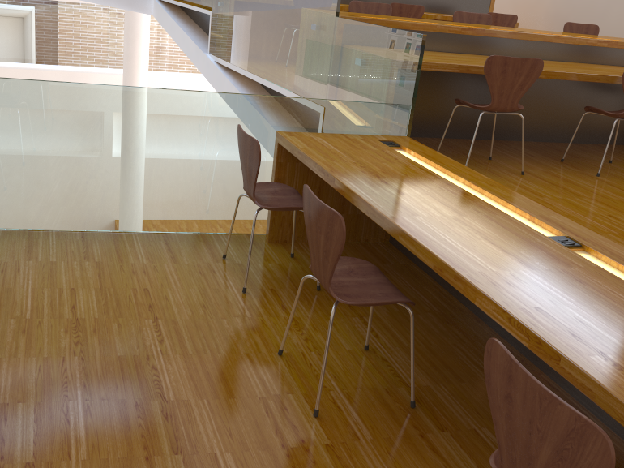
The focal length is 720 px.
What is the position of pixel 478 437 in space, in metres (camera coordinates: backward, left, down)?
(-2.39, -0.55, 0.67)

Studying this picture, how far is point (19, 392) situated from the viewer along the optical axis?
2.31 m

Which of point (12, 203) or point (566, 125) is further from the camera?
point (566, 125)

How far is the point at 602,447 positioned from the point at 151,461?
1301mm

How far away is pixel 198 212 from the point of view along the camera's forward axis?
385 centimetres

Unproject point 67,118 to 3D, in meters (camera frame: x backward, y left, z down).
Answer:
(-3.50, 1.21, -0.57)

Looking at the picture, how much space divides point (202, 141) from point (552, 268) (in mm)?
2066

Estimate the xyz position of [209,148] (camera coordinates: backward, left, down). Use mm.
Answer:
(-3743, 537, -446)

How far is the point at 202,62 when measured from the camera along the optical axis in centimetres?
746

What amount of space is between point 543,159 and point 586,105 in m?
0.96

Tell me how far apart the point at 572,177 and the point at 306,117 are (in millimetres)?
1815

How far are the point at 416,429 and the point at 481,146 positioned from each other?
125 inches

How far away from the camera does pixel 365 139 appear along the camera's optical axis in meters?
3.78

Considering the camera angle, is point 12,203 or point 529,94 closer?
point 12,203

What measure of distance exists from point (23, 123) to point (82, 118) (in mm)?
283

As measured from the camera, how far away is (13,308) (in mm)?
2836

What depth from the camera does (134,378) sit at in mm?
2468

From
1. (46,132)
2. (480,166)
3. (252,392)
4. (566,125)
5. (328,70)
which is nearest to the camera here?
(252,392)

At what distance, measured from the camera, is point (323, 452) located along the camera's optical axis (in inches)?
87.0

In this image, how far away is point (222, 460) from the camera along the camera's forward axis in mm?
2113

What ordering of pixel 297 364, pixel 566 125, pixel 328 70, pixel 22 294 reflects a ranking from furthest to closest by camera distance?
pixel 566 125 > pixel 328 70 > pixel 22 294 > pixel 297 364

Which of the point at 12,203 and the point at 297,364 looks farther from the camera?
the point at 12,203

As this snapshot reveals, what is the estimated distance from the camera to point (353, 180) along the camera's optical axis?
2.96m
